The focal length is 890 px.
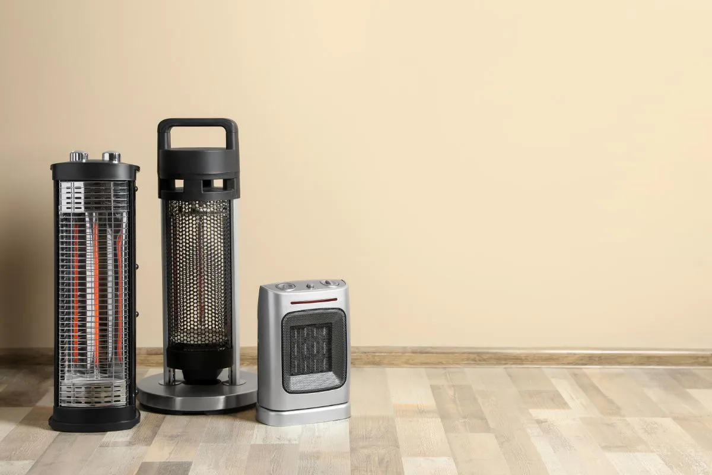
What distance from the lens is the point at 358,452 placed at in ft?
7.34

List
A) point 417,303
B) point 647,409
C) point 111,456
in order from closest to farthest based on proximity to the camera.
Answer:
point 111,456 → point 647,409 → point 417,303

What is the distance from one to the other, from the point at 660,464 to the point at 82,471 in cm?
139

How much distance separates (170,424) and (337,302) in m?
0.57

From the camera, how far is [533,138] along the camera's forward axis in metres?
3.04

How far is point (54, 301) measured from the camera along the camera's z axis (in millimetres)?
2402

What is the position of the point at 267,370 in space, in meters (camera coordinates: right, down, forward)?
(-0.24, 0.36, 2.42)

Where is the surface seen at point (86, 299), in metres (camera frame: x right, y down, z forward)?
(-0.72, 0.17, 2.37)

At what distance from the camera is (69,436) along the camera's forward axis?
234 centimetres

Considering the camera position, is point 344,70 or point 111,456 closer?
point 111,456

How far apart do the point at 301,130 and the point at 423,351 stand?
876 millimetres

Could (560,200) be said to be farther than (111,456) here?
Yes

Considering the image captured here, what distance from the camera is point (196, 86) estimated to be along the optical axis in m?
3.00

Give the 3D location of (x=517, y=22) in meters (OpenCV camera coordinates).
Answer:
(0.54, -0.72, 2.99)

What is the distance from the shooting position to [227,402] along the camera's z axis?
255 centimetres

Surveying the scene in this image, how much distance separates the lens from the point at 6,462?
2146mm

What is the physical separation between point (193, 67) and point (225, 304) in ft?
2.88

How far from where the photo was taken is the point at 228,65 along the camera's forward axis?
299cm

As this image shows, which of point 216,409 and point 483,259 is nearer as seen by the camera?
point 216,409

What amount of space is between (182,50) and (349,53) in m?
0.56

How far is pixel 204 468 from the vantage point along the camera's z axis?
2131 mm

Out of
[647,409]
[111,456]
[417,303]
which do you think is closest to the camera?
[111,456]

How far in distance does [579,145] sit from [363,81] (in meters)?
0.77
